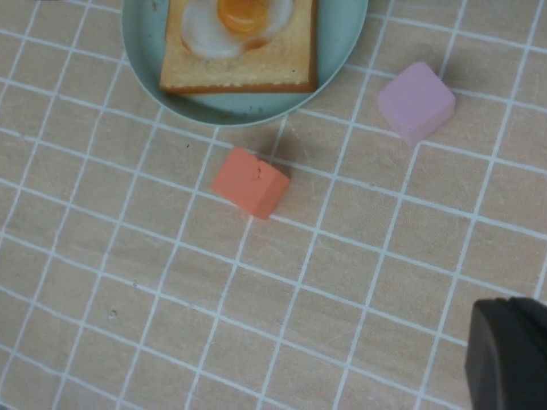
<question>What's the distance from my viewpoint to the point at 230,330?
A. 23.1 centimeters B. 57.0 centimeters C. 36.3 centimeters</question>
<answer>C.</answer>
<question>Which is more close to camera, the point at 420,74 or the point at 182,189?
A. the point at 420,74 B. the point at 182,189</question>
<answer>A.</answer>
<question>Checking: how far is the point at 383,226 from my camera right now?
A. 34.5 centimeters B. 63.7 centimeters</question>
<answer>A.</answer>
<question>Could you check if the point at 326,156 is closer to the camera than 30 centimeters?
A. Yes B. No</question>
<answer>B.</answer>
<question>Estimate the camera's range to the point at 289,221.
A. 20.6 centimeters B. 11.6 centimeters C. 64.3 centimeters D. 36.4 centimeters</question>
<answer>D.</answer>
